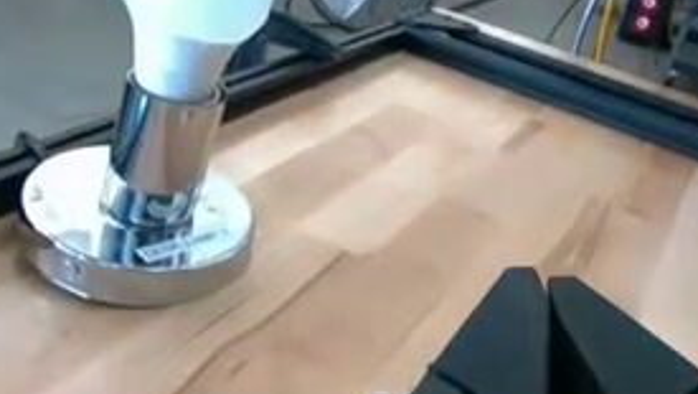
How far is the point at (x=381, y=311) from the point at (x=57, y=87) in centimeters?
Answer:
around 225.6 cm
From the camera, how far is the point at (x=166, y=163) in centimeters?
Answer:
around 35.3 cm
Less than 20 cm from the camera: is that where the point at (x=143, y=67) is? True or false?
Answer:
false
